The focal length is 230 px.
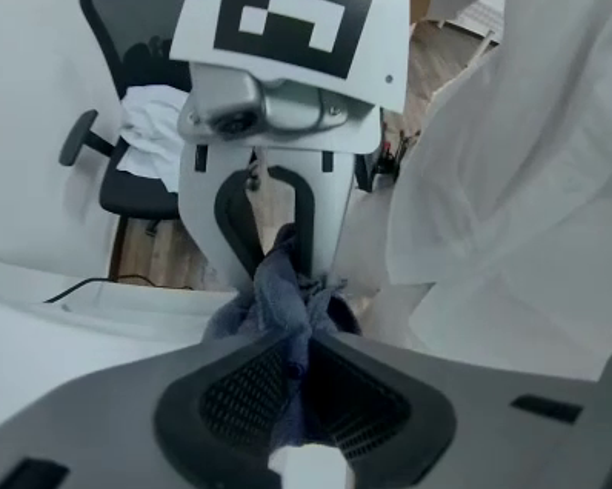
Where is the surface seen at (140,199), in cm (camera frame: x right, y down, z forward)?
(-57.8, -15.0, 69.4)

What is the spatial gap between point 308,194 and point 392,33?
3.53 inches

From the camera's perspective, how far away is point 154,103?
63.2 cm

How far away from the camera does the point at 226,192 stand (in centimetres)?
12.2

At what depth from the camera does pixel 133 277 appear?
1.00m

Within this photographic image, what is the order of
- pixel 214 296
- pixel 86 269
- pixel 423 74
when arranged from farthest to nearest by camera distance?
1. pixel 423 74
2. pixel 86 269
3. pixel 214 296

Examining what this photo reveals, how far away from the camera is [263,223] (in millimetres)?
1175

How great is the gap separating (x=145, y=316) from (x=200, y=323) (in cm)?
10.5

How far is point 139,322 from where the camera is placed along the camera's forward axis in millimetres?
340

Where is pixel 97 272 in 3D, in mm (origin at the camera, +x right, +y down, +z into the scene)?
(-931, 148, 829)

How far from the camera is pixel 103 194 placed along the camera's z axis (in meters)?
0.67

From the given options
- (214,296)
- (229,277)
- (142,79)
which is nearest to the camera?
(229,277)

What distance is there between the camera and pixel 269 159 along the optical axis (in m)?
0.12

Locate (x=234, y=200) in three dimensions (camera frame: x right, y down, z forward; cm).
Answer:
(-4.2, -2.6, 13.2)

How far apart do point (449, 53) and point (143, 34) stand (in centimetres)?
303.0

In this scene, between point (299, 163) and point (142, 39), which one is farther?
point (142, 39)

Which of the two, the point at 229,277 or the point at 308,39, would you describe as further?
the point at 229,277

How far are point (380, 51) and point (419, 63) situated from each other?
2.60 metres

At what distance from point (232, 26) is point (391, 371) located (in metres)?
0.13

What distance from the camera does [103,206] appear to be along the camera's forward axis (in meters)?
0.68

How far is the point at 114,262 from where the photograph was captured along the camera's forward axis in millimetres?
947

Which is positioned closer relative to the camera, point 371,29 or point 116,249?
point 371,29
